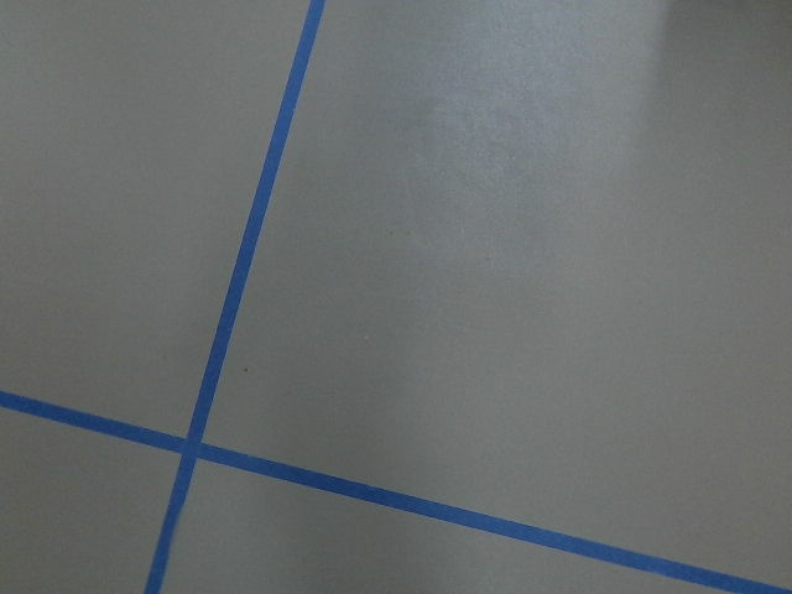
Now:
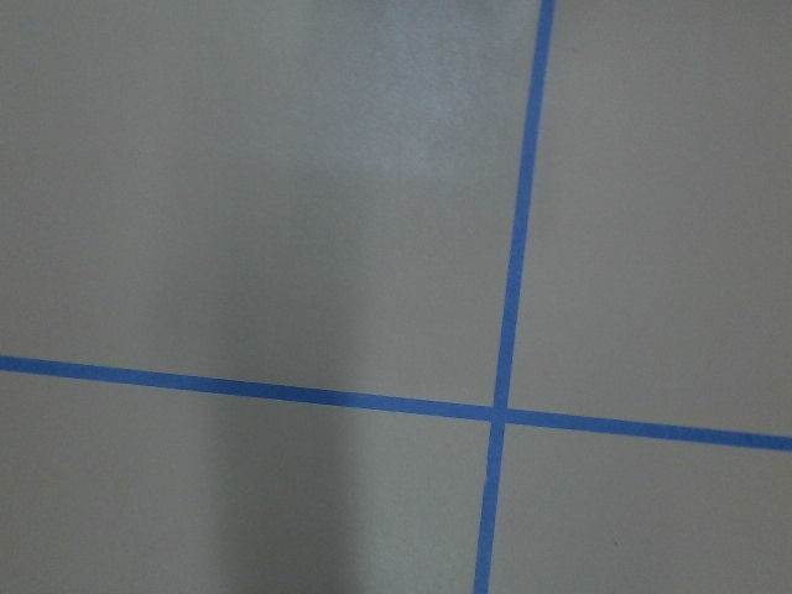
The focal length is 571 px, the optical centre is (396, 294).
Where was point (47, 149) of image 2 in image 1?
[354, 251]
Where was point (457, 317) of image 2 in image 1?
[768, 488]
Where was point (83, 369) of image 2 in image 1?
[367, 489]
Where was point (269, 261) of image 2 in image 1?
[574, 401]
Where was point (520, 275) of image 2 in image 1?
out of view
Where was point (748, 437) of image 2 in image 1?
out of view
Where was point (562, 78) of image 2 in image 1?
out of view
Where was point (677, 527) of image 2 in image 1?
out of view
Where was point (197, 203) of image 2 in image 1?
[504, 329]
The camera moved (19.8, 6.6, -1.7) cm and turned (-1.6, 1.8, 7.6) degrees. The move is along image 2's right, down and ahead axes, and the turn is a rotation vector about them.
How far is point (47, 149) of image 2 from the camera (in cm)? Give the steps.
Match in image 1: (354, 251)
Lens distortion: small
Without the rotation = (354, 251) rotated by (1.6, -1.8, -7.6) degrees = (329, 242)
Disparity in x = 329 - 47 = 282 px
Pixels from centre = 329 - 396 = -67 px
Depth = (focal length · move right - pixels from centre · move ahead) / disparity = (571 · 19.8 - (-67) · (-1.7)) / 282 = (11305.8 - 113.9) / 282 = 11191.9 / 282 = 39.7 cm
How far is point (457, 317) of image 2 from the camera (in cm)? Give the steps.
Match in image 1: (768, 488)
Lens distortion: small
Without the rotation = (768, 488) rotated by (1.6, -1.8, -7.6) degrees = (761, 419)
Disparity in x = 761 - 457 = 304 px
Pixels from centre = 761 - 396 = 365 px
Depth = (focal length · move right - pixels from centre · move ahead) / disparity = (571 · 19.8 - 365 · (-1.7)) / 304 = (11305.8 - (-620.5)) / 304 = 11926.3 / 304 = 39.2 cm
